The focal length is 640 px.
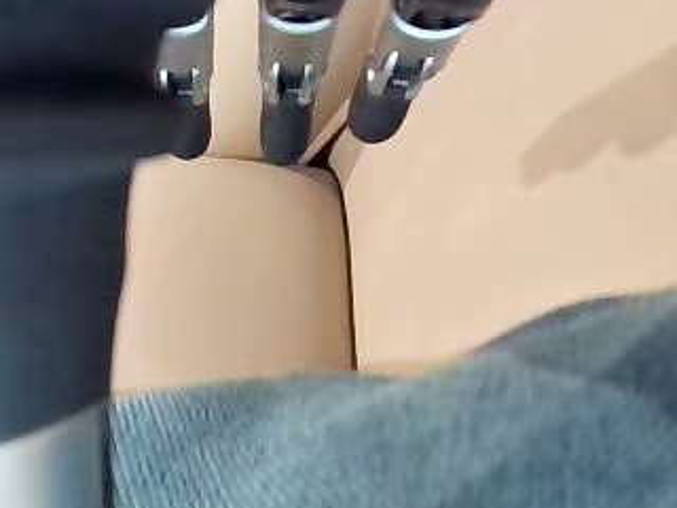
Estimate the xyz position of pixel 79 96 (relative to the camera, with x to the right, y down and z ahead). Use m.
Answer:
(-0.019, -0.012, 0.045)

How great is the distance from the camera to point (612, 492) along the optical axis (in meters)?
0.107

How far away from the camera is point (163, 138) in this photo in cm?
5.2

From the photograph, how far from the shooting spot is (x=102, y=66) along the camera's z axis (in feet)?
0.155

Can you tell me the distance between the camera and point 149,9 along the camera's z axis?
0.051 metres

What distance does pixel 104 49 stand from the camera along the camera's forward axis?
4.7 centimetres

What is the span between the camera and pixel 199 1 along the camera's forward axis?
5.8 cm

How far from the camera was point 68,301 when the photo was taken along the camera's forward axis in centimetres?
5.0

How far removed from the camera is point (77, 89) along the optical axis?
0.148 ft

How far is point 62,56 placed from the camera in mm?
44
